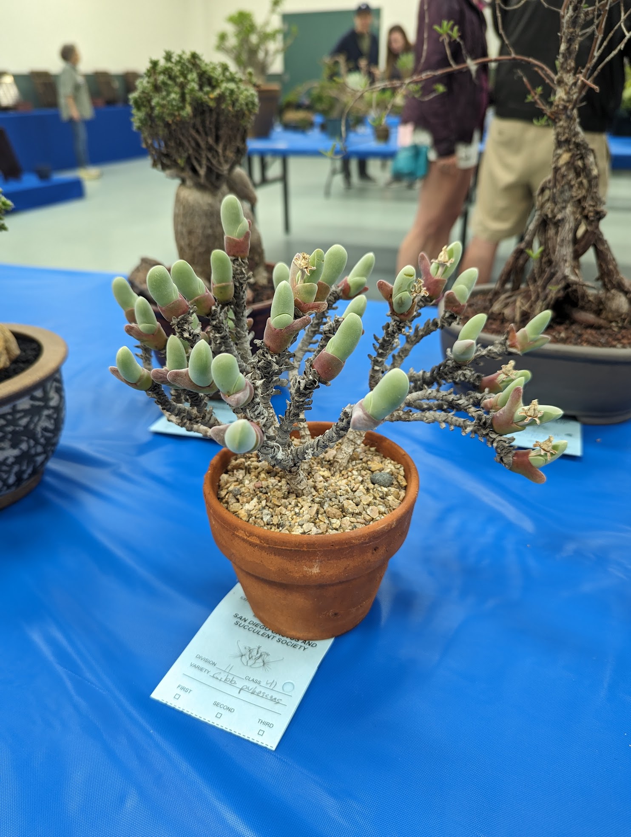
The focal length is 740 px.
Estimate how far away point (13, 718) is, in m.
0.386
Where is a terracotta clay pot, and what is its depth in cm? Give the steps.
Position in the image: (311, 561)
Edges: (235, 571), (405, 537)
Apparent span = √((405 - 235)² + (571 - 537)²) = 173 px
Physical span ≈ 8.8 cm
Distance from the camera = focal length × physical span / apparent span = 740 × 8.8 / 173 = 37.6 cm
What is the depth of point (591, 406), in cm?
59.9
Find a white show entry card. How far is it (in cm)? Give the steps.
Position in the image: (241, 673)
Edges: (163, 678), (315, 671)
Apparent span = √((315 - 163)² + (678 - 671)²) = 152 px
Physical span ≈ 8.3 cm
Distance from the camera = focal length × physical span / apparent span = 740 × 8.3 / 152 = 40.4 cm
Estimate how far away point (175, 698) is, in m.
0.392
